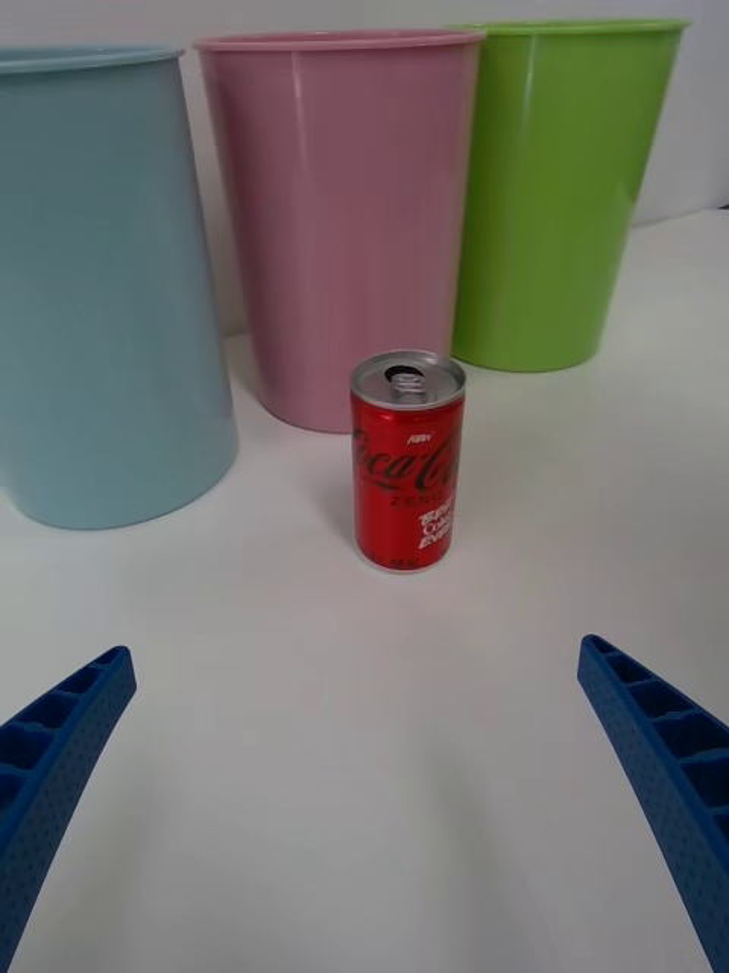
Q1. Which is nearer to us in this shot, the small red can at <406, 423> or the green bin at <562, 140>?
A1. small red can

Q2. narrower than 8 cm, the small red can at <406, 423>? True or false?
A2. true

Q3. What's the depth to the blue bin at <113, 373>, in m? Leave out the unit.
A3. 0.288

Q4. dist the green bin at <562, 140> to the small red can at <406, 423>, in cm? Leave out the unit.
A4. 24.6

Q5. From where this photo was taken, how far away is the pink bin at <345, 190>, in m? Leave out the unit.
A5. 0.313

